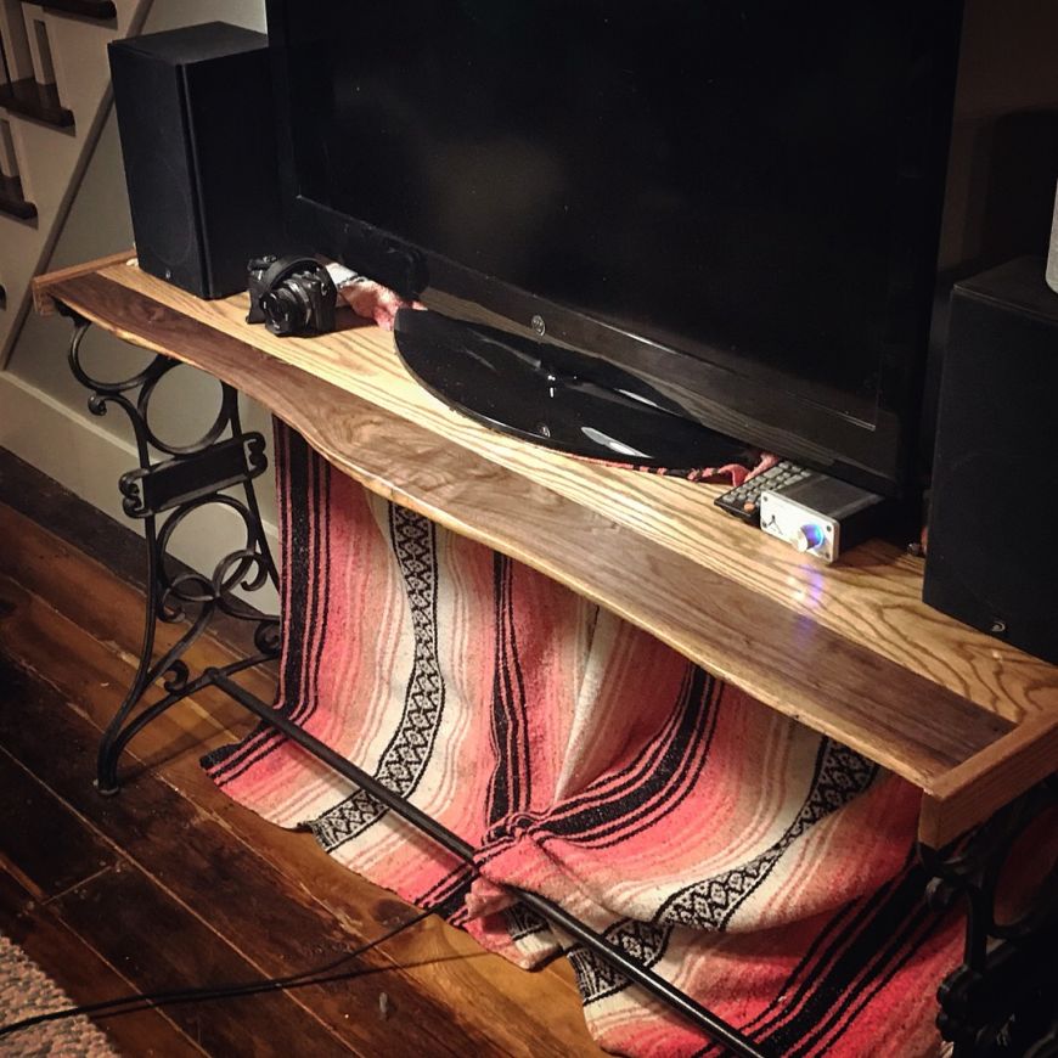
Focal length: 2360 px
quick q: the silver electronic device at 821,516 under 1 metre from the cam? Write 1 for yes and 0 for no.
0

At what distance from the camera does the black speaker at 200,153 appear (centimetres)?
300.3 centimetres.

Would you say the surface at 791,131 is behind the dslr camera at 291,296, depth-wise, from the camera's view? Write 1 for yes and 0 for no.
0

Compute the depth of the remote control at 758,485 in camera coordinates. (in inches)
101.8 inches.

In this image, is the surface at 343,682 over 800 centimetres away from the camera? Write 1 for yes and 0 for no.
0

